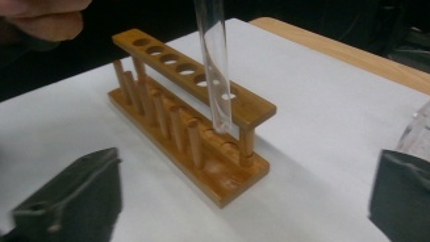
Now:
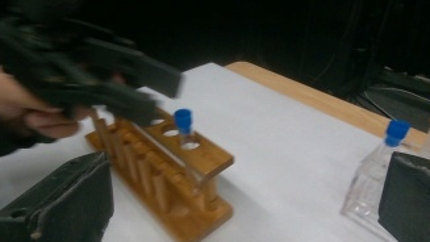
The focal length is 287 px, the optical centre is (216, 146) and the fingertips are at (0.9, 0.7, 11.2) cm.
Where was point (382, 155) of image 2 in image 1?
out of view
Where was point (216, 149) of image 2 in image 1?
[256, 98]
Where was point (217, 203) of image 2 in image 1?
[253, 159]
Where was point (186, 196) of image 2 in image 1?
[219, 152]
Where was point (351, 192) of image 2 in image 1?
[400, 147]
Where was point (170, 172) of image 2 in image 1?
[200, 129]
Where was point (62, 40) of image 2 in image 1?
out of view
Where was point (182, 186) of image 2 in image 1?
[214, 142]
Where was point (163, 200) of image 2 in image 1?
[197, 155]
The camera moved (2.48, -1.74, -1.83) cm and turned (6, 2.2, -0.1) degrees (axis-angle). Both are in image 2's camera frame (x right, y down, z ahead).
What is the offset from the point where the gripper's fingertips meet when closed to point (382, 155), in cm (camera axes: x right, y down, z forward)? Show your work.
In image 1: out of view, so can't triangulate
Depth by eye ≈ 28.1 cm
Right of the camera = (x − centre x) × depth ÷ focal length = (382 − 216) × 28.1 ÷ 287 = 16.3 cm
Down from the camera = (y − centre y) × depth ÷ focal length = (155 − 146) × 28.1 ÷ 287 = 0.9 cm
Offset = (right, down, depth) − fingertips = (16.3, 0.9, 28.1) − (0.9, 0.7, 11.2) = (15.4, 0.2, 16.9) cm
Is that point where the fingertips would close? no
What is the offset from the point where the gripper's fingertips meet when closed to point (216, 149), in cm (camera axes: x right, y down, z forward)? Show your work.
In image 1: (256, 98)
Lens distortion: small
Corrected for the turn = (256, 98) rotated by (-6, -2.2, 0.1) degrees = (244, 129)
Parallax in x = 244 − 216 = 28 px
Pixels from centre = 244 − 216 = 28 px
Depth = (focal length × move right − pixels from centre × move ahead) ÷ parallax = (287 × 2.48 − 28 × (-1.83)) ÷ 28 = (711.76 − (-51.24)) ÷ 28 = 763 ÷ 28 = 27.2 cm
Right of the camera = (x − centre x) × depth ÷ focal length = (216 − 216) × 27.2 ÷ 287 = 0.0 cm
Down from the camera = (y − centre y) × depth ÷ focal length = (149 − 146) × 27.2 ÷ 287 = 0.3 cm
Offset = (right, down, depth) − fingertips = (0.0, 0.3, 27.2) − (0.9, 0.7, 11.2) = (-0.9, -0.4, 16.0) cm
Is that point where the fingertips would close? no
